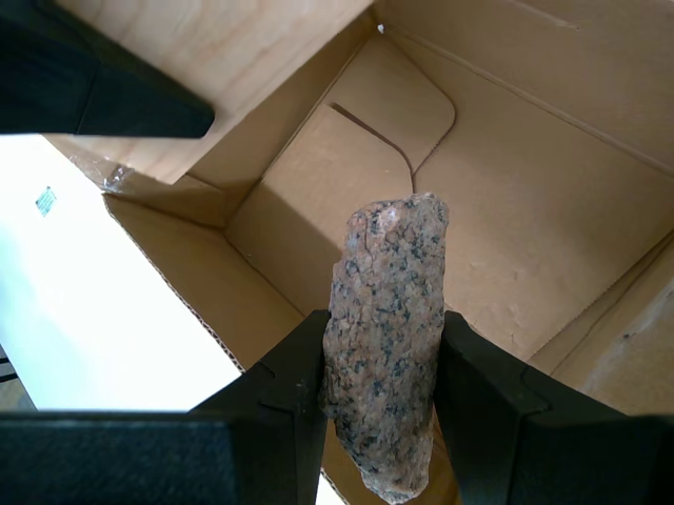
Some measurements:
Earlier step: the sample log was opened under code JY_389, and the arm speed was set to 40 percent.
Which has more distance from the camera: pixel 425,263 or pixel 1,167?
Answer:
pixel 1,167
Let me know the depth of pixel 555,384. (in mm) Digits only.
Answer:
67
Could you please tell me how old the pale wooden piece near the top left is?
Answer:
I'm sorry, but I can't tell its age from a photo.
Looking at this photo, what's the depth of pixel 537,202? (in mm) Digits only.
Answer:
233
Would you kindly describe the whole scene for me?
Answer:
Black gripper jaws are holding a rough, pinkish-grey rock with dark speckles. Below it is an open brown cardboard box with its bottom flaps visible, and a bright white surface lies to the left.
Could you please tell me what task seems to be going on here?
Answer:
A gripper seems to be moving a speckled rock into or out of a cardboard box.
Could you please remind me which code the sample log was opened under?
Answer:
It was JY_389.
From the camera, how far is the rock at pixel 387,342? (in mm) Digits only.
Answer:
77
